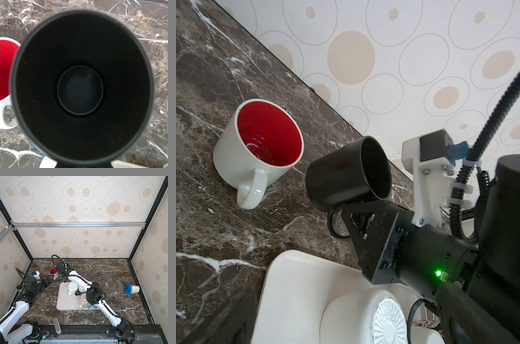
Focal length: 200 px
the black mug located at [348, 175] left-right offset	3 mm right.
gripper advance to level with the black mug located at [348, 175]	155 mm.
